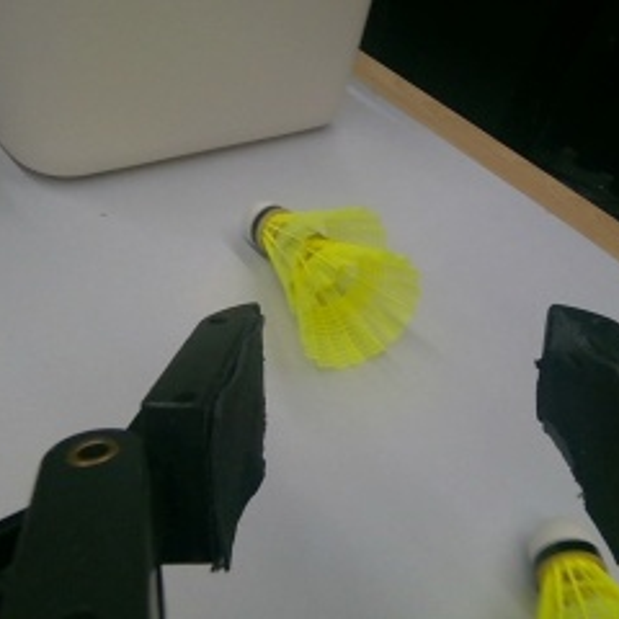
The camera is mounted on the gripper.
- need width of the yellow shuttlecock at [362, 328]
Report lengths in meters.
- 0.053 m
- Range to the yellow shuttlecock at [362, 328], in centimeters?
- 28.9 cm
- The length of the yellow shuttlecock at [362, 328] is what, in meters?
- 0.078 m
